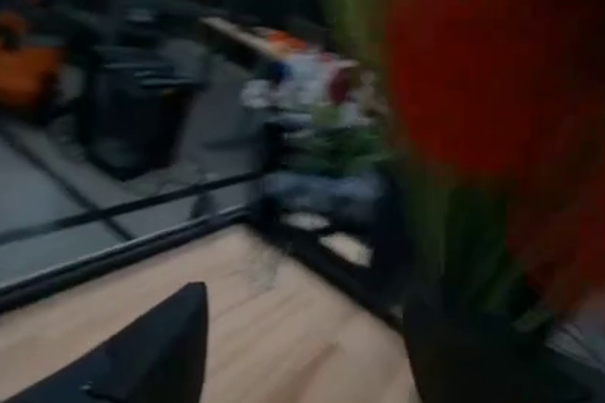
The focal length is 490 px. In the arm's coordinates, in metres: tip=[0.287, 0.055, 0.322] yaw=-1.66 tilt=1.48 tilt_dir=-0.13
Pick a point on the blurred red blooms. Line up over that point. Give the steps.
Blurred red blooms: at (491, 82)
Spot straight below the gripper: below the picture
Gap right in the picture ≈ 0.000 m
Gap up in the picture ≈ -0.017 m (measured parallel to the ground, though from here the point appears above the landing spot)
Picture right, in the arm's axes = (cos(yaw), sin(yaw)) = (cos(-1.66), sin(-1.66)) = (-0.089, -0.996)
Picture up, in the arm's axes = (-sin(yaw), cos(yaw)) = (0.996, -0.089)
Move = gap right × picture right + gap up × picture up = 0.000 × (-0.089, -0.996) + (-0.017) × (0.996, -0.089) = (-0.017, 0.002) m
Target = tip + move = (0.287, 0.055) + (-0.017, 0.002) = (0.270, 0.057) m
Length of the move = √((-0.017)² + 0.002²) = 0.017 m
Lined up before moving (within 0.02 m)? 0.017 < 0.02, so yes
